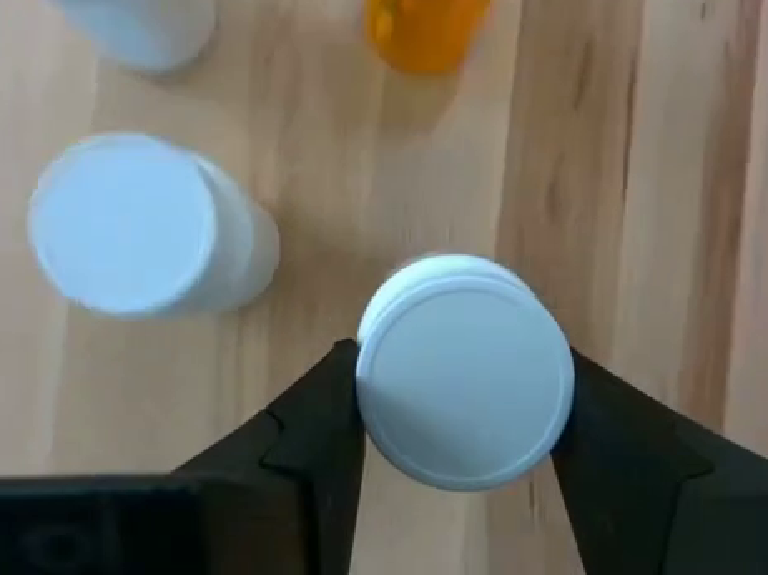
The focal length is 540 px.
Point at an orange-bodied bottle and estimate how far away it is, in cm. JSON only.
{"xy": [423, 9], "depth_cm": 16.1}
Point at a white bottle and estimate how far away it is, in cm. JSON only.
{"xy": [142, 15], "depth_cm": 14.0}
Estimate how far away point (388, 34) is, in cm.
16.9
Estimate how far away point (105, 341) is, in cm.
16.9
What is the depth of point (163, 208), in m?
0.10
